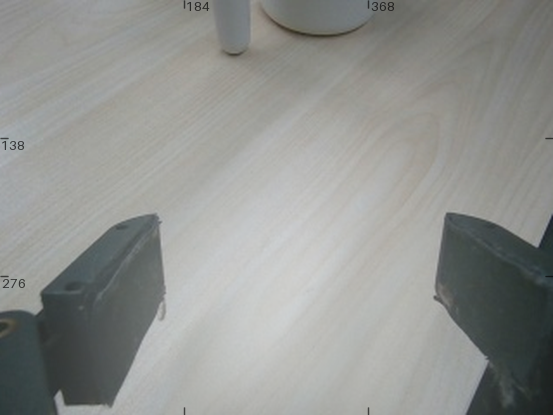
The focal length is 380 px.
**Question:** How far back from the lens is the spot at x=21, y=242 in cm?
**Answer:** 13.8 cm

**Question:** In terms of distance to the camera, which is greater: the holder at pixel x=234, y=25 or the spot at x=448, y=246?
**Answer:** the holder at pixel x=234, y=25

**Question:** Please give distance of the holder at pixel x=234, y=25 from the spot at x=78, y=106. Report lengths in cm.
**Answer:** 8.5 cm

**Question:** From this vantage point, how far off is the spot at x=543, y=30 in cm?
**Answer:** 22.5 cm

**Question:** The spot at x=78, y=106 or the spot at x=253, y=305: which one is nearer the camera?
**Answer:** the spot at x=253, y=305

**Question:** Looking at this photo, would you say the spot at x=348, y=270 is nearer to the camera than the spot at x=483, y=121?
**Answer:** yes

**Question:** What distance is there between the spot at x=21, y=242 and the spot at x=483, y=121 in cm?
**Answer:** 20.6 cm

